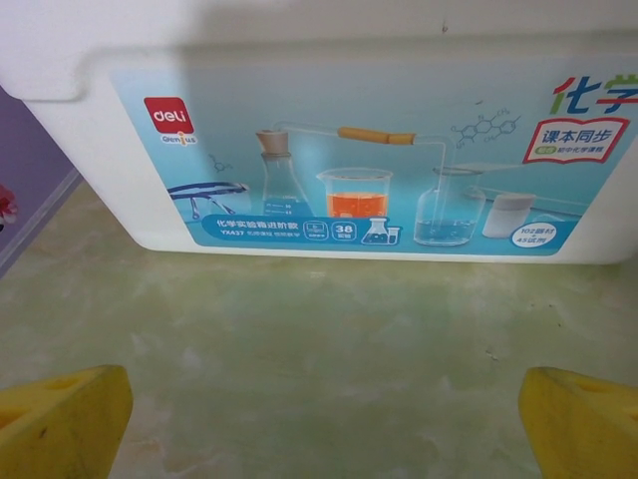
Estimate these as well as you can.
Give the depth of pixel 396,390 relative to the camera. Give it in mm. 167 mm.
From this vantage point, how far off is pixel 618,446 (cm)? 6.4 cm.
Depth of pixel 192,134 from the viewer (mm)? 150 mm.
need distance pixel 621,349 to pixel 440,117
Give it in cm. 13.4 cm.
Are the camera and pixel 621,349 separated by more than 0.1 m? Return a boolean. True
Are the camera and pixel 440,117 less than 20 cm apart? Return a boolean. True
